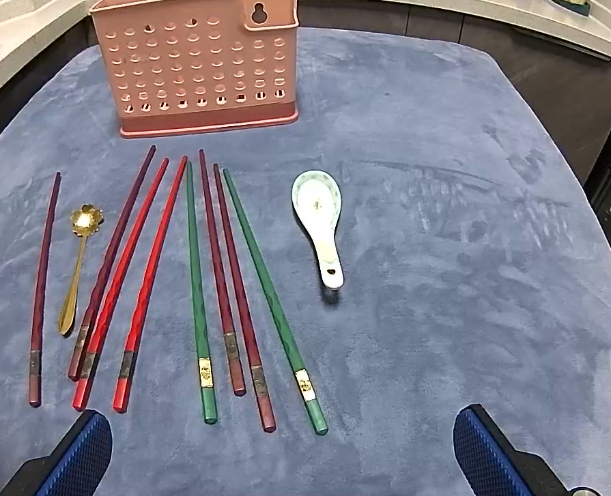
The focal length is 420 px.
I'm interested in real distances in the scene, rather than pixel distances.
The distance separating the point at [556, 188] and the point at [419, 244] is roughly 19.5 cm.
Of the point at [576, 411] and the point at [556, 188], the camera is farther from the point at [556, 188].
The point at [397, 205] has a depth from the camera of 34.7 cm.
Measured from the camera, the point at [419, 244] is 31.8 cm away.
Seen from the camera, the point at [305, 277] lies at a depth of 29.5 cm.
